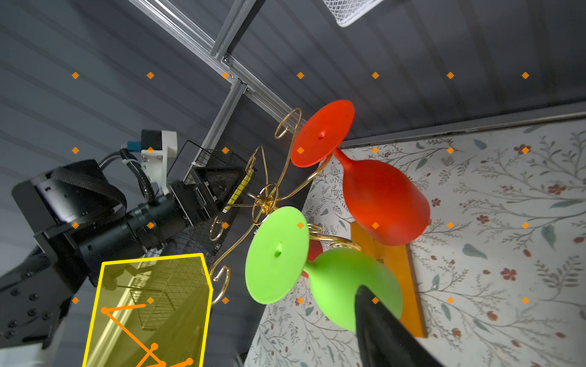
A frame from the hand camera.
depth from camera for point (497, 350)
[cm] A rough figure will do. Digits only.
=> 28
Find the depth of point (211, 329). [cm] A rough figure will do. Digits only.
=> 62
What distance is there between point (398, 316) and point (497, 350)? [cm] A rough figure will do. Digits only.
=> 24
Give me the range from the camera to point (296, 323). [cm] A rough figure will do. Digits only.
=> 54
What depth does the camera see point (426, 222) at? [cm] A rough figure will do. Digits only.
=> 27
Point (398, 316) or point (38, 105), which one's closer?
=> point (398, 316)
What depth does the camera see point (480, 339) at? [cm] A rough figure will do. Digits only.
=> 29
